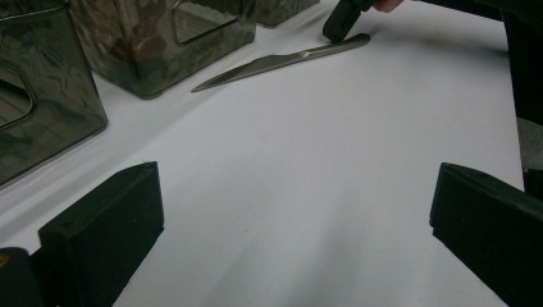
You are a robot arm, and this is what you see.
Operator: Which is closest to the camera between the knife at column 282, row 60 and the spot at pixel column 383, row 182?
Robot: Going with the spot at pixel column 383, row 182.
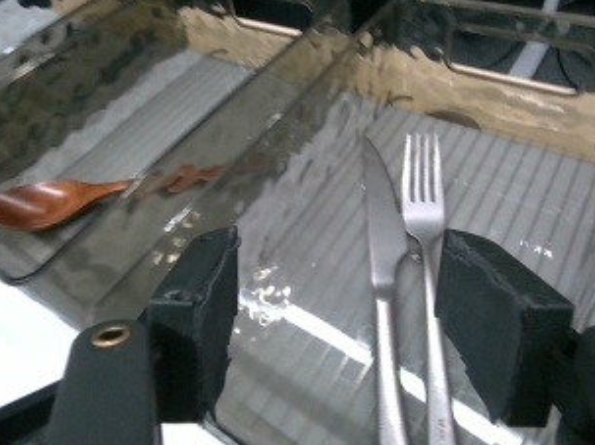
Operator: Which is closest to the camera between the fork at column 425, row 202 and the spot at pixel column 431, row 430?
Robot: Going with the spot at pixel column 431, row 430.
